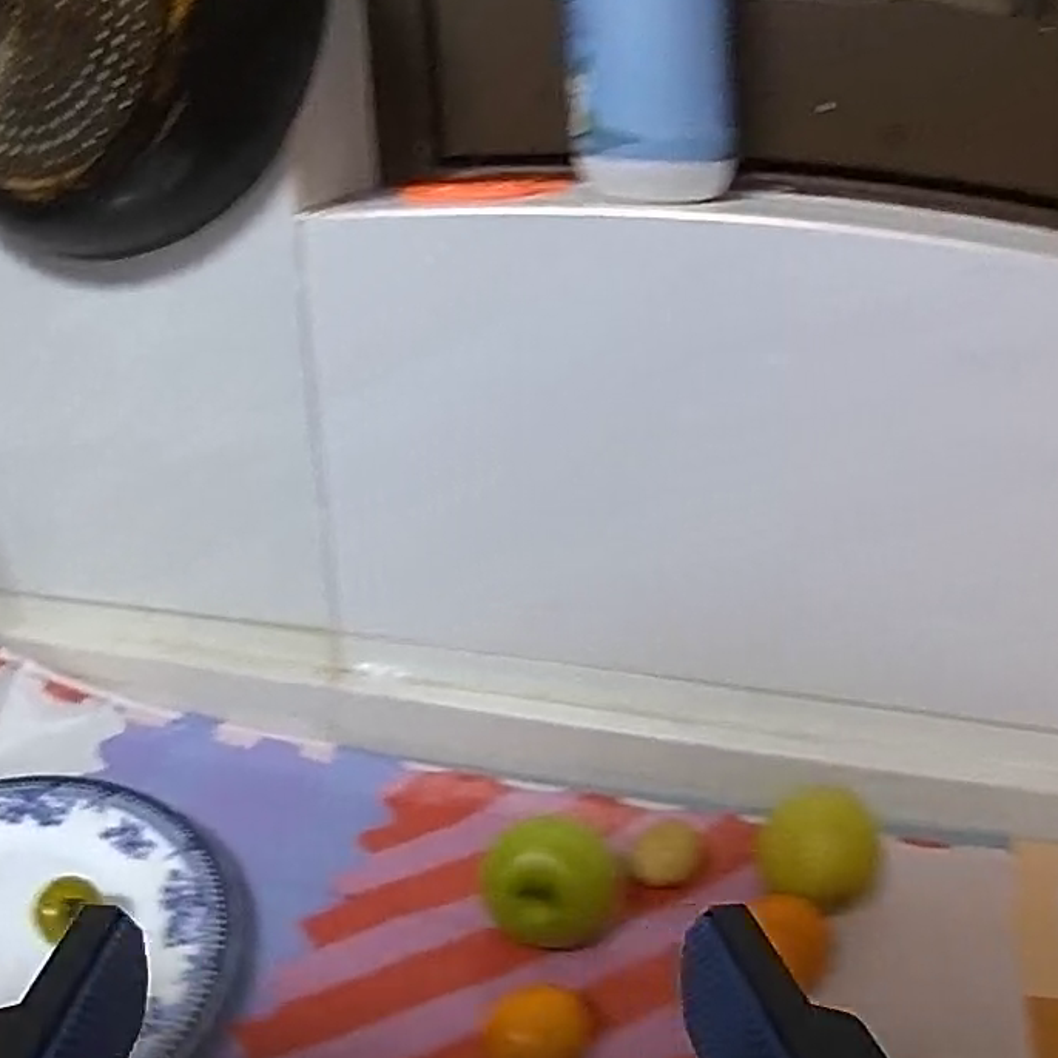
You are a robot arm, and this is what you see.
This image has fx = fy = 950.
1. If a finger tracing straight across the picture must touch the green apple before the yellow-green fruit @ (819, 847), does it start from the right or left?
left
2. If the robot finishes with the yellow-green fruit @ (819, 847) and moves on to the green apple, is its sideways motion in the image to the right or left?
left
